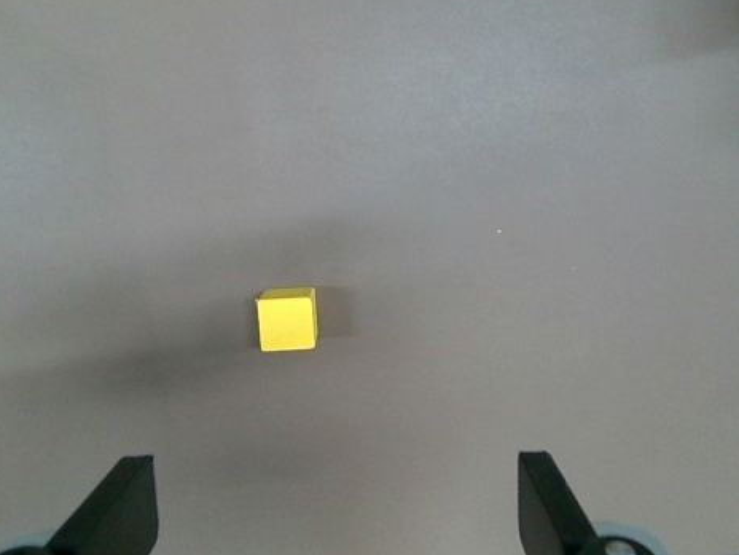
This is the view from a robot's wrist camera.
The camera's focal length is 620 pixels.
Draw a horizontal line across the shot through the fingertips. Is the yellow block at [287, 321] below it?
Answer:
No.
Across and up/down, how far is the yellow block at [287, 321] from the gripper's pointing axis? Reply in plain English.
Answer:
To line the gripper up with the yellow block at [287, 321] in its own frame, it should move 6.8 cm to the left and 6.0 cm down.
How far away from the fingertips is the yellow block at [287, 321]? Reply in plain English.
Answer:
The gap from the gripper tips to the yellow block at [287, 321] is around 40.4 cm.
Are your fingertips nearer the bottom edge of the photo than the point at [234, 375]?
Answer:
Yes.
